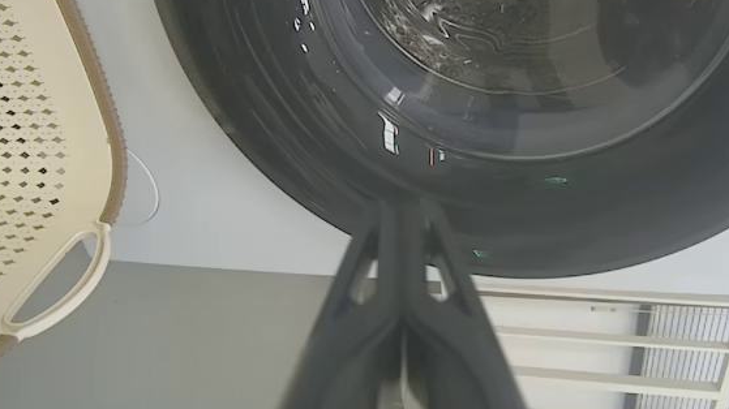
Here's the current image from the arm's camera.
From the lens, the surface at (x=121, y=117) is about 51.3 centimetres away.
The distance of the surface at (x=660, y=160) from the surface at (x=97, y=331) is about 55.7 centimetres.
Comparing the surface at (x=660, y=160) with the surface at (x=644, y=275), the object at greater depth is the surface at (x=644, y=275).
